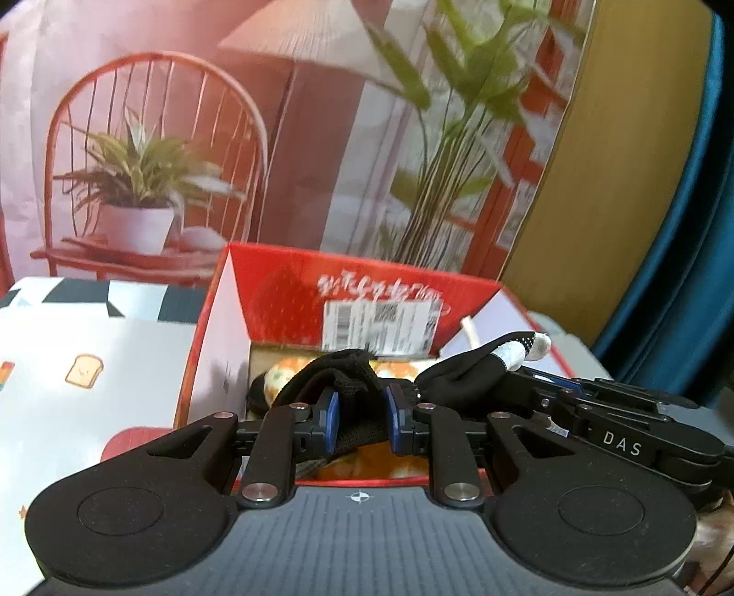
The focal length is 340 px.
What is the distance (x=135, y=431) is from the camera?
241mm

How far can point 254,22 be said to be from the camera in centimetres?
33.3

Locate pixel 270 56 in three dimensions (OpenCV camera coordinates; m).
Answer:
(-0.126, -0.354, 0.373)

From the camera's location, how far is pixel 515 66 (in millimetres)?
434

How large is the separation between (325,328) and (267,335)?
2.41 inches

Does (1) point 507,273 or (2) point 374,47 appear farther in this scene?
(1) point 507,273

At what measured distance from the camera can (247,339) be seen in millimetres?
341

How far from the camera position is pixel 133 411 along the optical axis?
0.257 meters

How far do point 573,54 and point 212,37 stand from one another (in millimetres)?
628

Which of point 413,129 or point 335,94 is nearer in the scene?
point 335,94

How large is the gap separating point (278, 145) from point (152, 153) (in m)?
0.197

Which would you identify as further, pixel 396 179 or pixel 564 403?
pixel 396 179

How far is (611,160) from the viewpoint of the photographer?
49.7 cm

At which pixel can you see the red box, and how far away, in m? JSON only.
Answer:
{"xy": [367, 294], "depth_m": 0.346}

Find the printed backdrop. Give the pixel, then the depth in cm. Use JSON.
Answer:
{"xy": [184, 92], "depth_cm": 37.1}

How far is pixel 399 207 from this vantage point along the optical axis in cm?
57.1

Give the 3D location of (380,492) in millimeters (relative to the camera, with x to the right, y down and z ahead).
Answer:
(4, 36, 61)

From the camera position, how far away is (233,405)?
24.6 centimetres

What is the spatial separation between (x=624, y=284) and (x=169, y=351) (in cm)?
82.3
